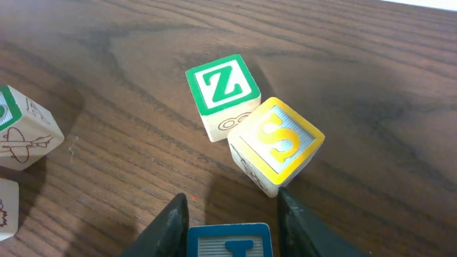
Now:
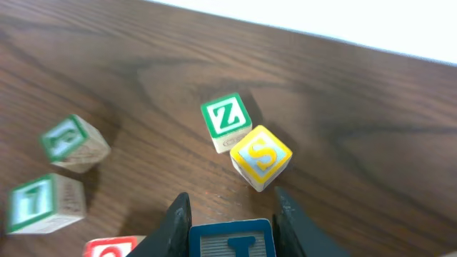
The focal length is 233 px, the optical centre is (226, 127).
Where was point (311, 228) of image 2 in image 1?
on the gripper
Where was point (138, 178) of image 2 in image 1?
[98, 176]
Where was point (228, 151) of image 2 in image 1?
[225, 138]
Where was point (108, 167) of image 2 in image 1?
[58, 162]
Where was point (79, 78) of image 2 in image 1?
[36, 49]
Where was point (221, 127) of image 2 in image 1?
[215, 100]
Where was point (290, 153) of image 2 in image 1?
[322, 136]
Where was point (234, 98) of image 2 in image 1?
[234, 61]
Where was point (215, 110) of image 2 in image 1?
[206, 76]
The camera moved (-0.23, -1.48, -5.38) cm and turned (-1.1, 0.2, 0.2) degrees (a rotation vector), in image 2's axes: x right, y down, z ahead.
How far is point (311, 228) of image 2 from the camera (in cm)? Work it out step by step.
In image 1: it moves with the camera, so can't triangulate
Depth ≈ 6.3 cm
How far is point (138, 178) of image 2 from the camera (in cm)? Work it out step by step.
In image 1: (98, 176)
Lens distortion: small
Corrected for the turn = (98, 176) rotated by (1.1, -0.2, -0.2) degrees = (98, 172)
Shift in x = 98 - 138 = -40 px
Pixels from centre = 98 - 226 = -128 px
Depth = (focal length * move right - pixels from centre * move ahead) / shift = (233 * (-0.23) - (-128) * (-5.38)) / (-40) = (-53.59 - 688.64) / (-40) = -742.23 / (-40) = 18.6 cm
